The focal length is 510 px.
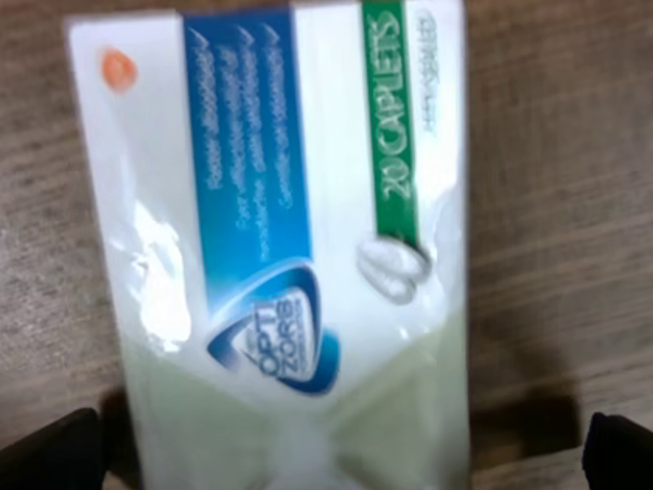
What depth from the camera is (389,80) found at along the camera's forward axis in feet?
0.21

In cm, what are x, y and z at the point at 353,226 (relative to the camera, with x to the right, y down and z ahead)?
(0.4, -0.2, 6.5)

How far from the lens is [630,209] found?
9.3 cm

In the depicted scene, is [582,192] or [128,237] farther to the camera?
[582,192]

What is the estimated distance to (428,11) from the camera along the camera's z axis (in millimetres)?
62

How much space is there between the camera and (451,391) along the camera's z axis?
0.07 metres

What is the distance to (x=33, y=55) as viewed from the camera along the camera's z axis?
9.3cm

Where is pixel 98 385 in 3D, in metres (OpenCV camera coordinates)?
(-0.044, 0.028, 0.101)

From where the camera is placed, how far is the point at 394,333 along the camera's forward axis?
0.219 ft

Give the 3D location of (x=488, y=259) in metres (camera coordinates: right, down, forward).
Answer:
(0.031, 0.003, 0.095)

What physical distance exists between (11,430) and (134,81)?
3.10 inches

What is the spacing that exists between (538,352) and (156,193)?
7.6 cm

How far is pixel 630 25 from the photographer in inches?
3.47

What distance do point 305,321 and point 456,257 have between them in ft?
0.07

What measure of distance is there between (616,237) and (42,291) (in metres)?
0.11

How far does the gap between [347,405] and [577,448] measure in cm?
6.2

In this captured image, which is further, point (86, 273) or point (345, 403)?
point (86, 273)

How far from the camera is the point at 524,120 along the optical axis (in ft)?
0.30

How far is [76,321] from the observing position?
0.10 meters

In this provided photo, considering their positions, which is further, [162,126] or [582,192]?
[582,192]

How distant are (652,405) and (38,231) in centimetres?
12.6
